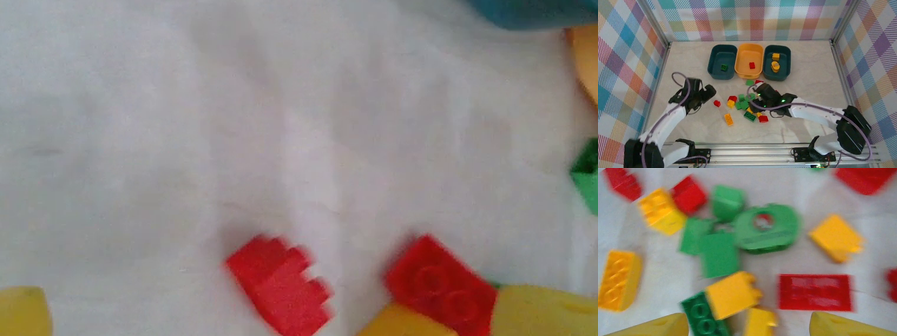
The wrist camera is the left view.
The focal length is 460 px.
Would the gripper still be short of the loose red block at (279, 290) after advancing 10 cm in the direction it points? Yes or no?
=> No
